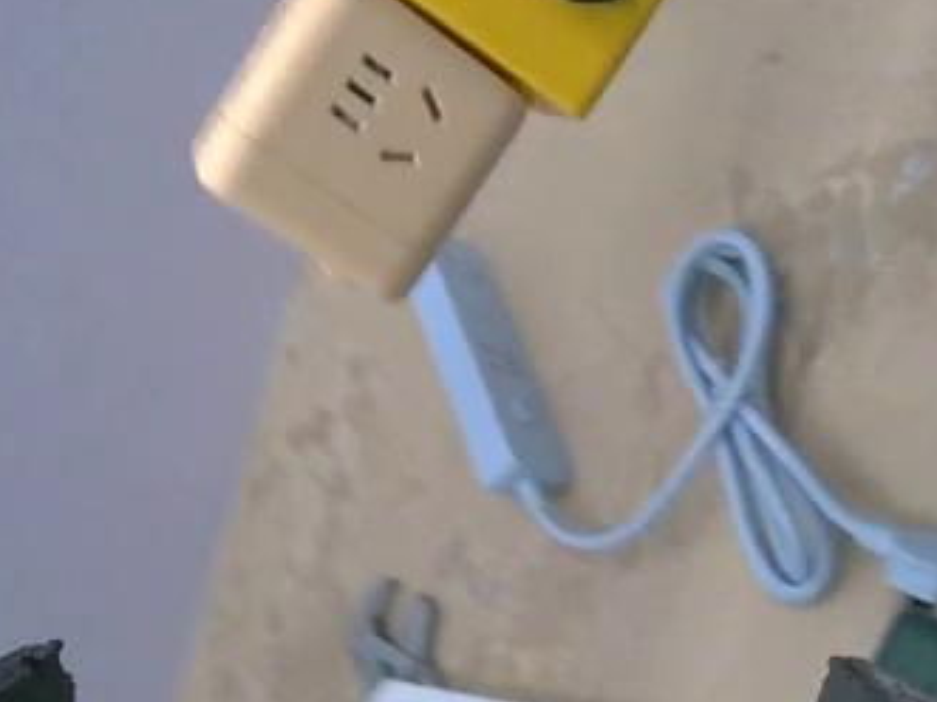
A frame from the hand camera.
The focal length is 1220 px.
Query: If they were matching objects, which would take up fewer pixels in this wrist-camera shot, the beige cube adapter or the pale blue power strip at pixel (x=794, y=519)?
Result: the pale blue power strip
Query: Sweeping a sheet leftward across the whole view, which ends up covered first: the beige cube adapter or the pale blue power strip?
Result: the pale blue power strip
Query: Would the pale blue power strip take up more of the picture if it were relocated to the beige cube adapter's position?
Result: yes
Query: With x increasing rightward in the image, would sorting the list [the beige cube adapter, the pale blue power strip] by ascending x leave it unchanged?
Result: yes
